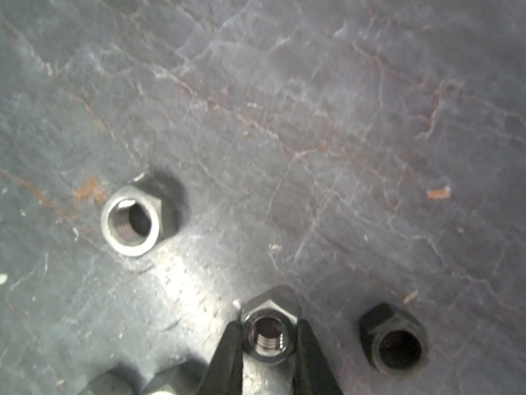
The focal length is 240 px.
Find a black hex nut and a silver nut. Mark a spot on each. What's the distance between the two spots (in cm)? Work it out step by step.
Black hex nut: pixel (393, 338), depth ≈ 9.1 cm
Silver nut: pixel (271, 314), depth ≈ 9.0 cm
Difference in the image plane ≈ 4.7 cm
Depth difference = 9.1 - 9.0 = 0.1 cm
Straight-line distance = √(difference in the image plane² + depth difference²) = √(4.7² + 0.1²) = 4.7 cm
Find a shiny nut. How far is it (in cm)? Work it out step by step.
Pixel: (137, 216)
Edges: (106, 239), (163, 199)
Apparent span = √((163 - 106)² + (239 - 199)²) = 70 px
True span ≈ 2.7 cm
Depth = focal length · true span / apparent span = 240 · 2.7 / 70 = 9.3 cm
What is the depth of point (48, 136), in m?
0.101
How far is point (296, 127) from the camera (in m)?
0.094
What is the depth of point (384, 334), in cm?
8.4
